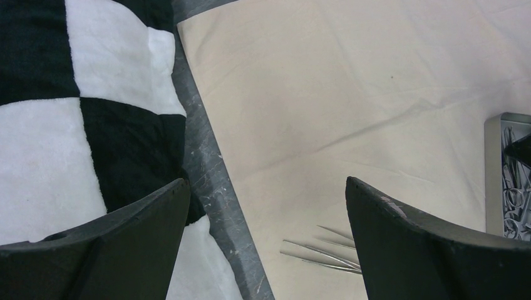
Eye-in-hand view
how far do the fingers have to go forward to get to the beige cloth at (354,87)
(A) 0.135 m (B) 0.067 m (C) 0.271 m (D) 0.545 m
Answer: (C) 0.271 m
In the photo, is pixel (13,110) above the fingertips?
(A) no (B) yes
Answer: (B) yes
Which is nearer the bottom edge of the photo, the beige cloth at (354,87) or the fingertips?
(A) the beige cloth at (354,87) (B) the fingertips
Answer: (B) the fingertips
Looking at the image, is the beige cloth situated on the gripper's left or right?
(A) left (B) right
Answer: (B) right
